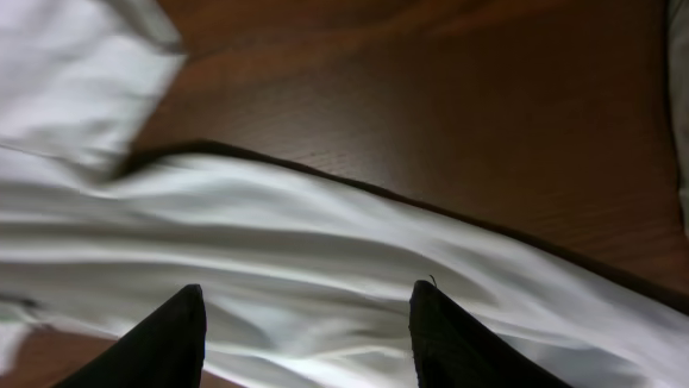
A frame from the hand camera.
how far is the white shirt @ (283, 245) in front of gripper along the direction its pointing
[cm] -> The white shirt @ (283, 245) is 12.9 centimetres ahead.
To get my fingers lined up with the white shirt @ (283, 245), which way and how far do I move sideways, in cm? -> 1.4 centimetres to the left to line up with the white shirt @ (283, 245).
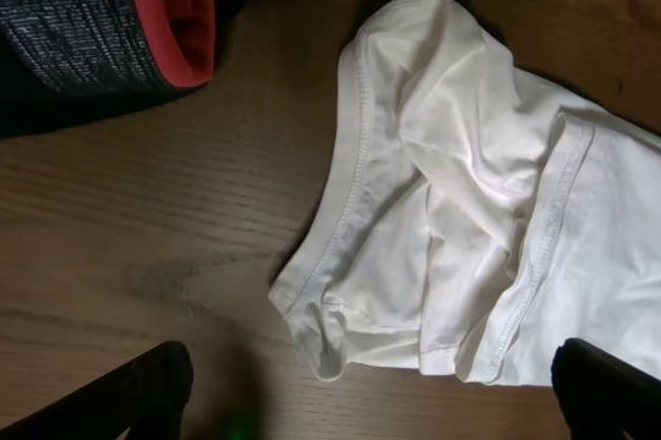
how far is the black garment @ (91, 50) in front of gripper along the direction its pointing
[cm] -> The black garment @ (91, 50) is 5.5 centimetres ahead.
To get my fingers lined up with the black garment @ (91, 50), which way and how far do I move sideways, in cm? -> 8.2 centimetres to the left to line up with the black garment @ (91, 50).
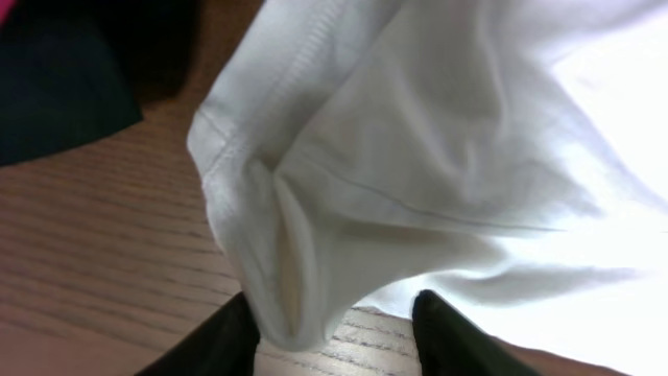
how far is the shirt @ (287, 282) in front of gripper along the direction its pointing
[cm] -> The shirt @ (287, 282) is 1.7 centimetres ahead.
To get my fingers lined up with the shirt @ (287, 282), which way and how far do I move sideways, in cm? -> 1.5 centimetres to the left to line up with the shirt @ (287, 282).
